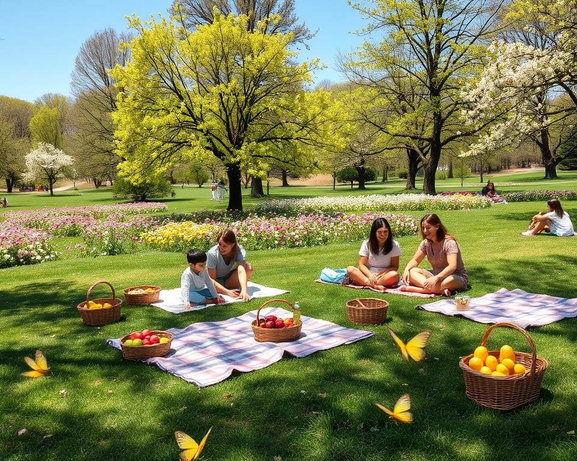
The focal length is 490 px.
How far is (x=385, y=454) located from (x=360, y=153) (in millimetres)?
29150

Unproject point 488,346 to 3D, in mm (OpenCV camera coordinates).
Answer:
(1947, 1133, 4785)

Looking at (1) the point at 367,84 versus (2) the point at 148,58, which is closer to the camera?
(2) the point at 148,58

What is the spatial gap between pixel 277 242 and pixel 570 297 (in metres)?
6.99

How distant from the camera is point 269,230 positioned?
12320 millimetres

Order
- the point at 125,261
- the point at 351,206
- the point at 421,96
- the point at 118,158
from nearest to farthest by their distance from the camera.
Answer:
the point at 125,261 < the point at 351,206 < the point at 421,96 < the point at 118,158

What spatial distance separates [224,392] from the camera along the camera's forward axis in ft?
12.9

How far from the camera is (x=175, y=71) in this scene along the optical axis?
57.9 ft

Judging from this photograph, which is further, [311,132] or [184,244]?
[311,132]

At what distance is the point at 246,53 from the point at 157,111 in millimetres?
3823

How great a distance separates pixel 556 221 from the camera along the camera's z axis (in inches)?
451

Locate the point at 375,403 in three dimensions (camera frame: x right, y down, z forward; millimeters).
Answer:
(617, 1219, 3467)

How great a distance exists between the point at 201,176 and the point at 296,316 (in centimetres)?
5820

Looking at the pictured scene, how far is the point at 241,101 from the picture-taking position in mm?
17859

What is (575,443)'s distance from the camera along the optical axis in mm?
3014

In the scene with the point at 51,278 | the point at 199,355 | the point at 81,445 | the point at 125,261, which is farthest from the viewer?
the point at 125,261

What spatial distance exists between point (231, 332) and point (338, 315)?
4.57 feet

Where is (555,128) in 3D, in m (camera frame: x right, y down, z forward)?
(15.12, -5.78, 27.86)

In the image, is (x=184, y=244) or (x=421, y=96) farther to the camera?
(x=421, y=96)

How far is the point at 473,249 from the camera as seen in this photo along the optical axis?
10.5m

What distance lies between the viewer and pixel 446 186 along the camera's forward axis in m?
41.7

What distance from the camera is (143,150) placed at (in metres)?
17.1

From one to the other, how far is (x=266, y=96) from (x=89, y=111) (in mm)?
28270
